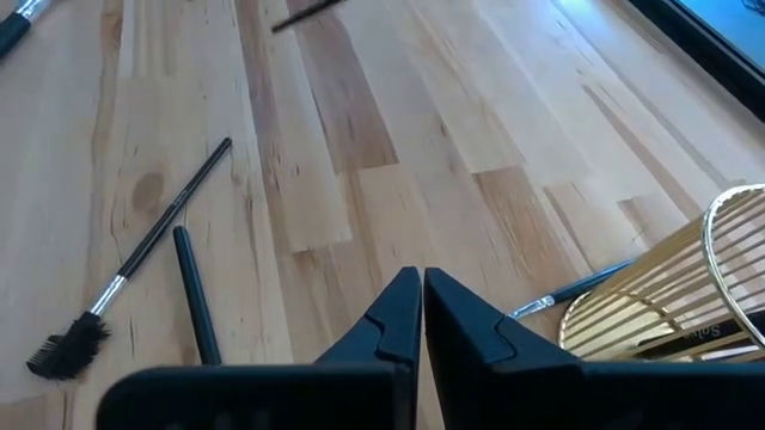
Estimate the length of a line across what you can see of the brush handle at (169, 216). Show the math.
Actual span: about 12.4 cm
Opposite edges: (93, 313), (230, 140)
Span in the image = sqrt((230 - 93)^2 + (313 - 140)^2) = 221 px
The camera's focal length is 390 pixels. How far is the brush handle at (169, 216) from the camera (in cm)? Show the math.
Depth = focal length * actual span / span in the image = 390 * 12.4 / 221 = 21.9 cm
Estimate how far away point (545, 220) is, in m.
0.25
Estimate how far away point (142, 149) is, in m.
0.24
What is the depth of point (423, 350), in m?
0.19
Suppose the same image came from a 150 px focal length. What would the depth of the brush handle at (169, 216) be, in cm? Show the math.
Depth = focal length * actual span / span in the image = 150 * 12.4 / 221 = 8.4 cm
